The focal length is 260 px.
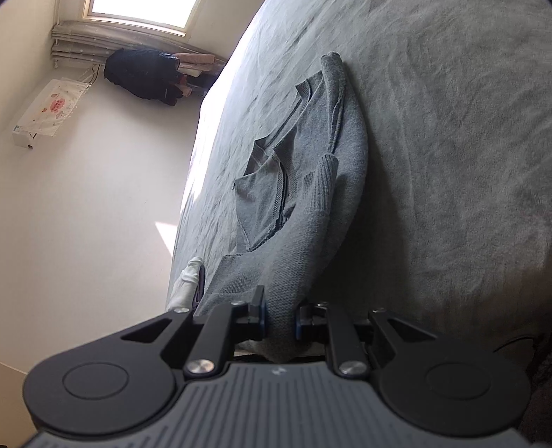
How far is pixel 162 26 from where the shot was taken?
75.50 inches

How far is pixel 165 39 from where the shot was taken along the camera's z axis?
1.974 m

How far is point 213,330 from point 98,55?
3.215 metres

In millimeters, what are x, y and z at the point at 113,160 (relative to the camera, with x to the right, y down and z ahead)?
(-1390, -545, 1851)

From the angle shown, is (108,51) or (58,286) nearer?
(58,286)

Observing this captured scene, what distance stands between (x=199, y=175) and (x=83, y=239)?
1.176 m

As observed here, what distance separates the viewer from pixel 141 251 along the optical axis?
68.09 inches

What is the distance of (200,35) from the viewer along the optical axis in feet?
6.687

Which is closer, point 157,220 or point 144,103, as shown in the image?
point 157,220

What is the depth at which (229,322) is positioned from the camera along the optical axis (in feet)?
0.266

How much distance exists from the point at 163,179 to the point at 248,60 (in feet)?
4.812

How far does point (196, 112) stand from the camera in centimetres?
250.6

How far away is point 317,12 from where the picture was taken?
1.308 ft

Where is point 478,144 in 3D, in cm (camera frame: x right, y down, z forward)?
(13.2, -5.2, 12.3)

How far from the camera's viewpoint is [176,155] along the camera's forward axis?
7.248ft

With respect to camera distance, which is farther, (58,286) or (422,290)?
(58,286)

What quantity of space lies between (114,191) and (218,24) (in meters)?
1.863

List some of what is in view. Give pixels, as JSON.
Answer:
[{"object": "window", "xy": [142, 9]}]
